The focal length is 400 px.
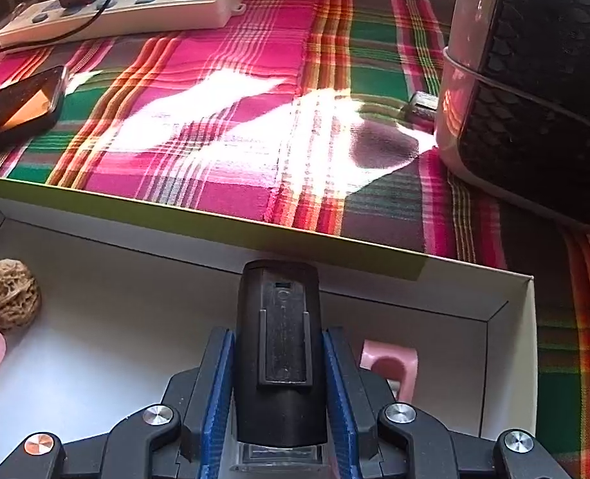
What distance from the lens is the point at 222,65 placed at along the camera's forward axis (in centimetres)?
24.1

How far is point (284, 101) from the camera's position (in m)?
0.218

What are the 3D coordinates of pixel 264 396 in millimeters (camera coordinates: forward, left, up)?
(105, 8, -44)

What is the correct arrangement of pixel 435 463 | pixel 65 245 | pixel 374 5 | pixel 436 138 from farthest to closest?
pixel 374 5 → pixel 436 138 → pixel 65 245 → pixel 435 463

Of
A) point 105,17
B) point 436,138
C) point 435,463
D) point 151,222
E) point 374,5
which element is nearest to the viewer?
point 435,463

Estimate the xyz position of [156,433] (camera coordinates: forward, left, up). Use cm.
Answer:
(7.1, 2.8, -4.0)

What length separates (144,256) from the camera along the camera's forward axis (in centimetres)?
15.6

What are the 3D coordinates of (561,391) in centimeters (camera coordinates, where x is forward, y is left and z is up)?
(12.4, -10.8, -6.0)

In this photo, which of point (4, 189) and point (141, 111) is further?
point (141, 111)

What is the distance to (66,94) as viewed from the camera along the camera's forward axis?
0.235 metres

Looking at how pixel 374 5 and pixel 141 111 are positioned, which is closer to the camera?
pixel 141 111

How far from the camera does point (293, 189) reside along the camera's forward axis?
0.179 m

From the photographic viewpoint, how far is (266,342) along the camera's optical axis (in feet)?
0.365

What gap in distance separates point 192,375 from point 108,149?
153 mm

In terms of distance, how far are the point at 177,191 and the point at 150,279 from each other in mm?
47

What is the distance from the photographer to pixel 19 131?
0.669 feet

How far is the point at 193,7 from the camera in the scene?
0.262m

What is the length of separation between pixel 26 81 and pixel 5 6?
327 mm

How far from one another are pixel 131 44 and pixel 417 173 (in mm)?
241

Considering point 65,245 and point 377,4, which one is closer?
point 65,245

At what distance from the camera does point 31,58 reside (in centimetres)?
28.3

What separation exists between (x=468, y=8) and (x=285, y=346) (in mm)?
138

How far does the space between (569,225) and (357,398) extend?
14.5cm
